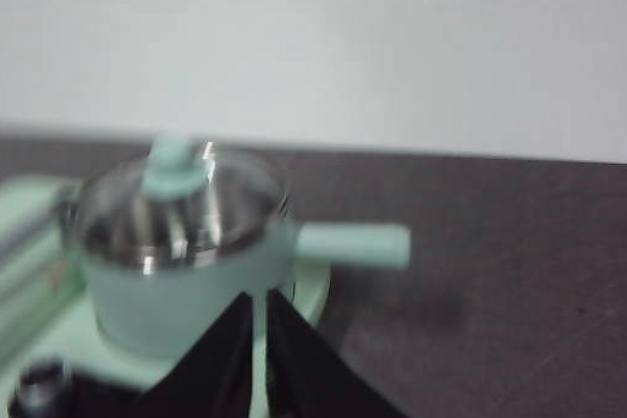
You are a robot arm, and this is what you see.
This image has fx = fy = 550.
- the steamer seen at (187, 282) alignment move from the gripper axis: Left: 1.7 inches, down: 4.3 inches.
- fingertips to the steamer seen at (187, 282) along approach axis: 7.4 inches.
